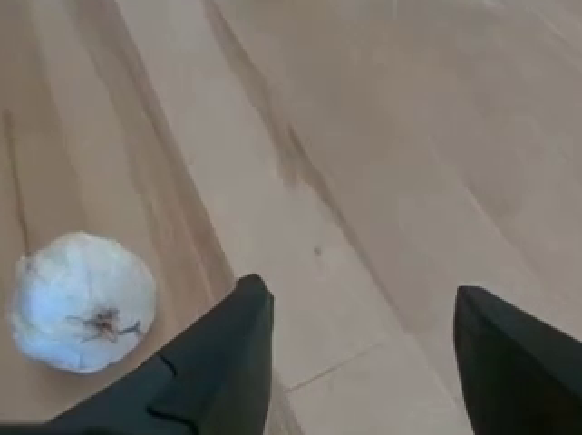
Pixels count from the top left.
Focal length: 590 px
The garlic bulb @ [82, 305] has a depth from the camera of 181 millimeters.
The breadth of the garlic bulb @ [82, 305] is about 46 millimeters.
